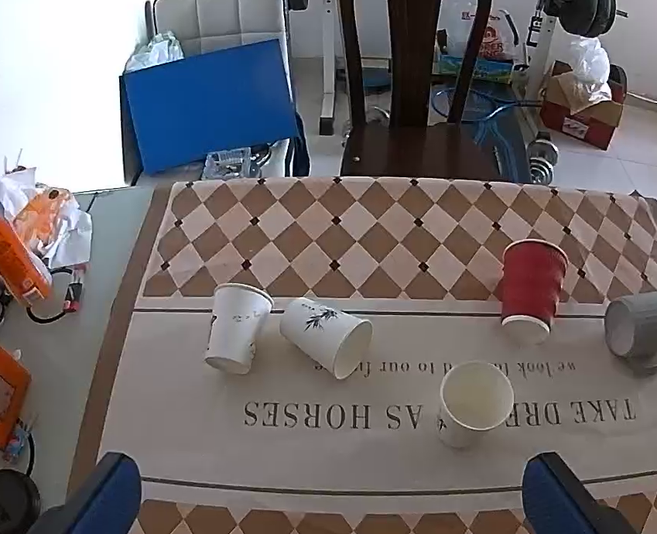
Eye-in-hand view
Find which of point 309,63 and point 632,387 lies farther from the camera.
point 309,63
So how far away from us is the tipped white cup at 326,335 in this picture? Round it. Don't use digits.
fifty centimetres
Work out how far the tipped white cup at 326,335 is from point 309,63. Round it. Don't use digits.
two hundred twenty-six centimetres
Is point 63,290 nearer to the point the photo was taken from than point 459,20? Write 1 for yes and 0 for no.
1
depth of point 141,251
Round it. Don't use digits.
sixty-eight centimetres
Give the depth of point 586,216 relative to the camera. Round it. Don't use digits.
seventy centimetres
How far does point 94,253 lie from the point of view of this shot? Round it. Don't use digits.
sixty-eight centimetres
